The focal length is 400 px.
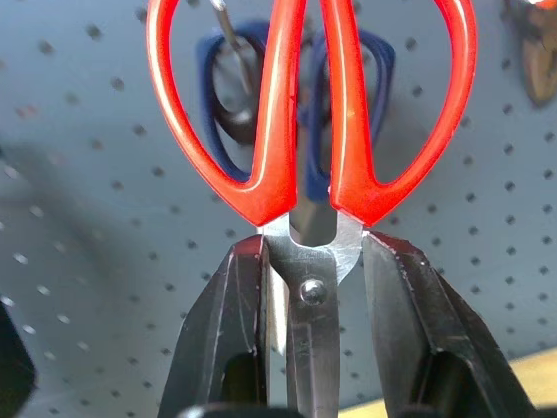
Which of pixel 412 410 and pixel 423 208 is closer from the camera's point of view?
pixel 412 410

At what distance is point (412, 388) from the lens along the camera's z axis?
6.9 centimetres

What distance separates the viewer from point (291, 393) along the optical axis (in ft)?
0.351

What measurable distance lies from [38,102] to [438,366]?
21.5cm

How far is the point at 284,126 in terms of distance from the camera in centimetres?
9.6

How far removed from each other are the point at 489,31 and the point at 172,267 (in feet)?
0.725

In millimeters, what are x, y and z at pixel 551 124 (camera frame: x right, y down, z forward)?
(157, -49, 221)

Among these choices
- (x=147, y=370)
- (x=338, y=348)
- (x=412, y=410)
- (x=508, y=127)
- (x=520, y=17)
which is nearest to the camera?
(x=412, y=410)

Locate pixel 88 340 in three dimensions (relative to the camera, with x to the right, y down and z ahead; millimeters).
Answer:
(-131, 91, 270)

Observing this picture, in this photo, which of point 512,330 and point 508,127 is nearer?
point 508,127

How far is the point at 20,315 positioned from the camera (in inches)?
10.18

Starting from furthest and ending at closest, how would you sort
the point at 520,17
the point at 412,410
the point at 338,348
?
the point at 520,17 → the point at 338,348 → the point at 412,410

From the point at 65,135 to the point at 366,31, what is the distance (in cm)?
16.3

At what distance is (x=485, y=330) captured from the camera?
2.73 inches

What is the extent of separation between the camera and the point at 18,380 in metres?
0.198

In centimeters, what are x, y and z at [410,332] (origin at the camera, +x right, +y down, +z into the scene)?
(2.4, 2.3, 7.0)

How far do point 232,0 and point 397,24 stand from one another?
8.1 cm

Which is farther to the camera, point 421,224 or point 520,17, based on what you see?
point 421,224

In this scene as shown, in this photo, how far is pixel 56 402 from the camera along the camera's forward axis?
296mm

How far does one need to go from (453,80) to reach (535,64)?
137mm

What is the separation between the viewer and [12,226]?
22.9cm

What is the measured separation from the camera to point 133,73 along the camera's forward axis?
194 millimetres
